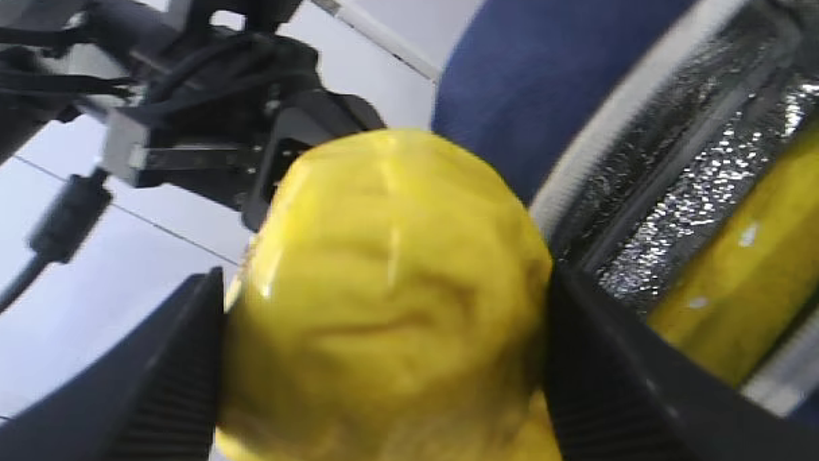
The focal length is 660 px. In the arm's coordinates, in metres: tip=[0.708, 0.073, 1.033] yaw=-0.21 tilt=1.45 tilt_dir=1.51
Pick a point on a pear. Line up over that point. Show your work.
Pear: pixel (388, 411)
Where the gripper would land: (384, 309)
Gap right in the image ≈ 0.002 m
Gap up in the image ≈ -0.023 m
Image right, in the arm's axes = (cos(yaw), sin(yaw)) = (cos(-0.21), sin(-0.21)) = (0.978, -0.208)
Image up, in the arm's axes = (-sin(yaw), cos(yaw)) = (0.208, 0.978)
Move = gap right · image right + gap up · image up = 0.002 · (0.978, -0.208) + (-0.023) · (0.208, 0.978) = (-0.003, -0.023) m
Goal = tip + move = (0.708, 0.073) + (-0.003, -0.023) = (0.705, 0.050) m
Length of the move = √((-0.003)² + (-0.023)²) = 0.023 m
Lined up before the move (within 0.02 m)? 0.023 ≥ 0.02, so no
